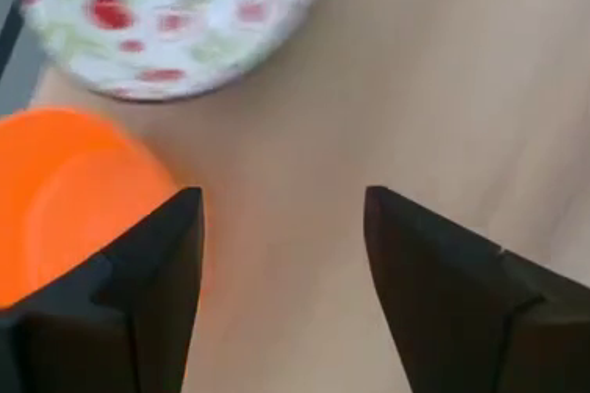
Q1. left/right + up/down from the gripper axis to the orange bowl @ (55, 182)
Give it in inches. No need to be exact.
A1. Go 4 inches to the left and 2 inches down.

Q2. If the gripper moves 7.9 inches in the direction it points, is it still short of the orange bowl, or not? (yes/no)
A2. no

